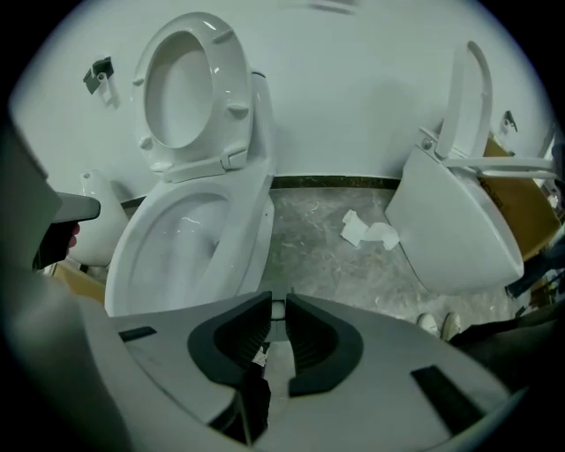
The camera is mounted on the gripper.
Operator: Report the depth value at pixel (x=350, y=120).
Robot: approximately 49.6 cm
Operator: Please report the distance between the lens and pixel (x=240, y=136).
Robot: approximately 25.9 cm
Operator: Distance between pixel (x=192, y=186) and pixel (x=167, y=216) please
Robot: approximately 12.7 cm
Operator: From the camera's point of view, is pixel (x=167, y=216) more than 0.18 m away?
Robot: yes
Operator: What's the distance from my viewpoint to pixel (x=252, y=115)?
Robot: approximately 23.4 cm
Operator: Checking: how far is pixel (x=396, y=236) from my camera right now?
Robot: approximately 54.2 cm
